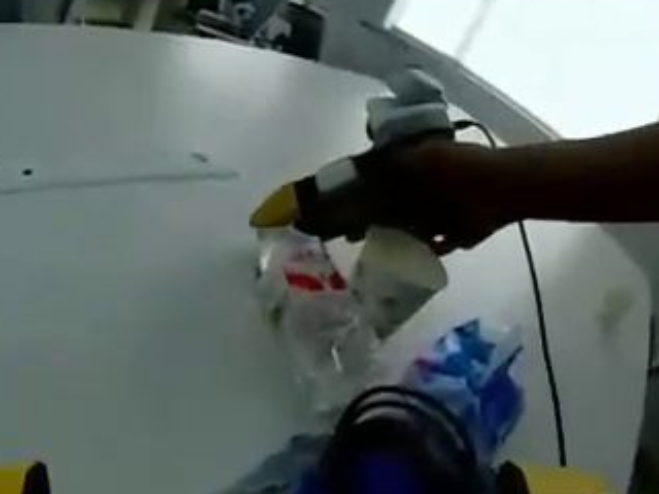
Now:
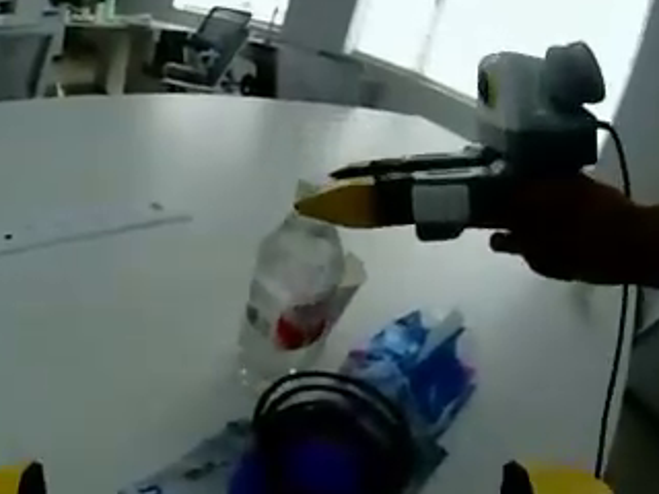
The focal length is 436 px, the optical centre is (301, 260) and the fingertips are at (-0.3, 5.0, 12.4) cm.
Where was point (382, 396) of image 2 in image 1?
[451, 417]
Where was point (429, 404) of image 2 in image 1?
[490, 427]
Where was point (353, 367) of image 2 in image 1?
[417, 379]
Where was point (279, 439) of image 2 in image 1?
[346, 461]
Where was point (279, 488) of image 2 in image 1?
out of view
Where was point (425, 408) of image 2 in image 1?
[488, 432]
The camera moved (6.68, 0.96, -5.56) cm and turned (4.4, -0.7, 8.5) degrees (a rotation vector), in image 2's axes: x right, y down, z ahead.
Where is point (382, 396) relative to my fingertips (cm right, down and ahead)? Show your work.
In image 1: (451, 417)
Lens distortion: too large to triangulate
Estimated depth ≈ 33.8 cm
Right of the camera ≈ 6.5 cm
Down from the camera ≈ 11.0 cm
From the fingertips = (right, down, depth) - fingertips = (6.5, 11.0, 33.8) - (-0.3, 5.0, 12.4) = (6.8, 6.0, 21.4) cm
Between the fingers? no
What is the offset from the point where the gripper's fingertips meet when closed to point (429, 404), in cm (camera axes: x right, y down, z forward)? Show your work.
In image 1: (490, 427)
Lens distortion: too large to triangulate
Estimated depth ≈ 35.5 cm
Right of the camera ≈ 11.2 cm
Down from the camera ≈ 12.6 cm
From the fingertips = (right, down, depth) - fingertips = (11.2, 12.6, 35.5) - (-0.3, 5.0, 12.4) = (11.5, 7.6, 23.1) cm
Between the fingers? no
